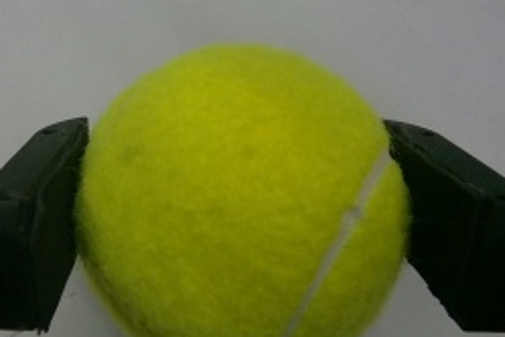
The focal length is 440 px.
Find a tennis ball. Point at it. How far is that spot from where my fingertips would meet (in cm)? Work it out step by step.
Where the fingertips would meet: pixel (230, 146), depth ≈ 11.2 cm
Tennis ball: pixel (242, 212), depth ≈ 6.7 cm
Forward = object depth − fingertip depth = 6.7 − 11.2 = -4.5 cm
Right of the fingertips ≈ -0.2 cm
Down from the fingertips ≈ 0.7 cm
Total distance = √(forward² + right² + down²) = √((-4.5)² + (-0.2)² + 0.7²) = 4.6 cm
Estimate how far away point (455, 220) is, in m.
0.07
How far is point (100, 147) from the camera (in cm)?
8.2
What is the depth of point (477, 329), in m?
0.07
